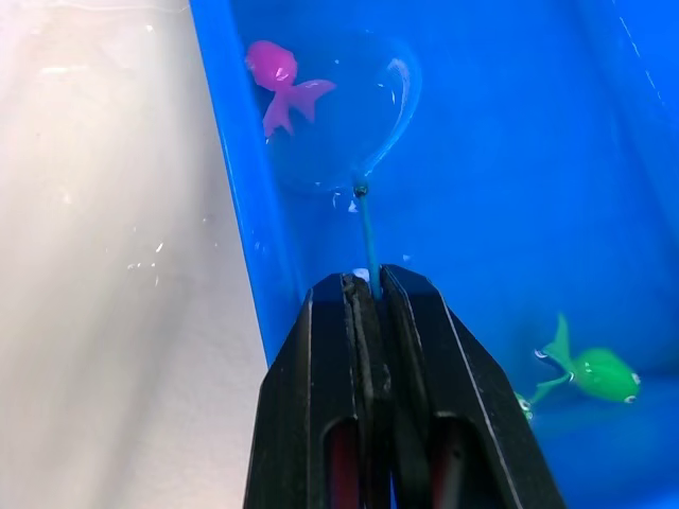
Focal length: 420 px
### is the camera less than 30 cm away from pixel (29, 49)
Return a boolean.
True

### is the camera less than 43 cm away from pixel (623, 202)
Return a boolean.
True

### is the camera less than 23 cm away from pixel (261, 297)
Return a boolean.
True

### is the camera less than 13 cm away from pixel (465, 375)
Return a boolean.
True

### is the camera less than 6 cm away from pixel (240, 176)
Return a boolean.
False

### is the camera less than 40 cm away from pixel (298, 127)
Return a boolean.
True

